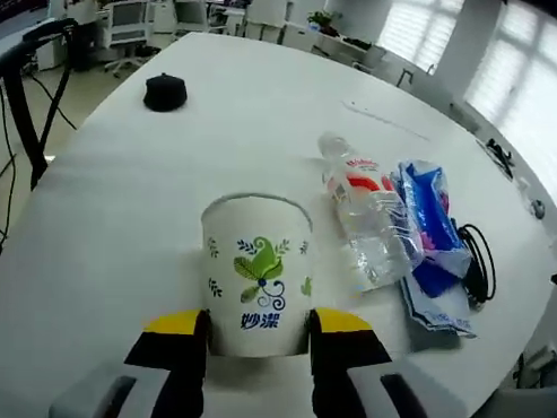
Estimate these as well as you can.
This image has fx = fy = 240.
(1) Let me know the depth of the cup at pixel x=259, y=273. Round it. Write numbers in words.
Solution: ten centimetres
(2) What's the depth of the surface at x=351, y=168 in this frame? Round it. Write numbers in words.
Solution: twenty-one centimetres
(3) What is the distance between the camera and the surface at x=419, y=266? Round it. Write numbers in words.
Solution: twenty-one centimetres
